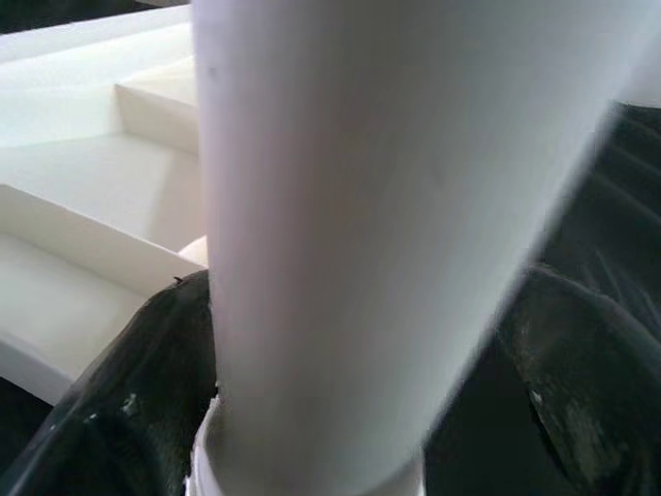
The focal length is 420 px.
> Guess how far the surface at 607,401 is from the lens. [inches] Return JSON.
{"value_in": 2.4}
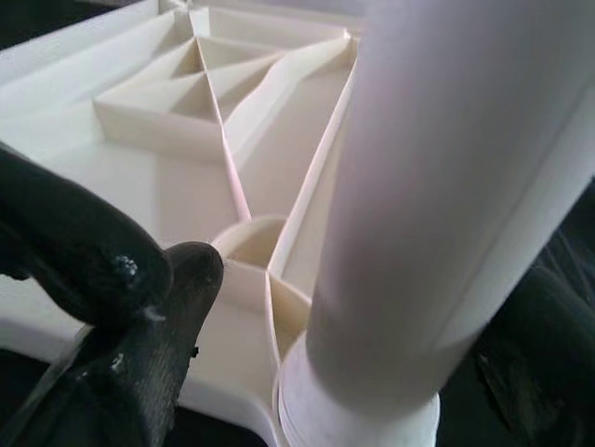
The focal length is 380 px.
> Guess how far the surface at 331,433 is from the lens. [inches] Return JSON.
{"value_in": 3.4}
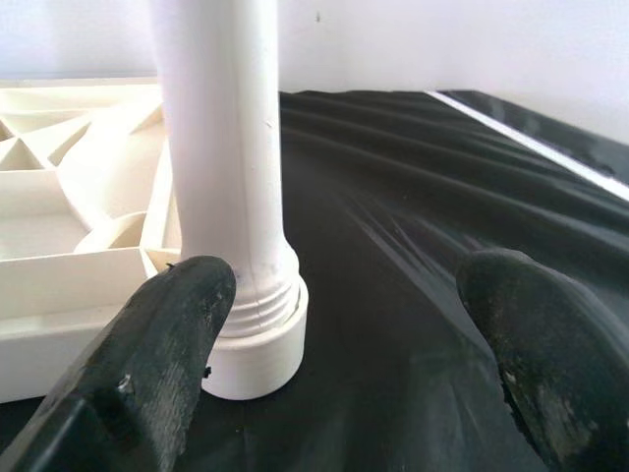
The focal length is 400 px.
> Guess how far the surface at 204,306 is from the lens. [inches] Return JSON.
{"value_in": 3.2}
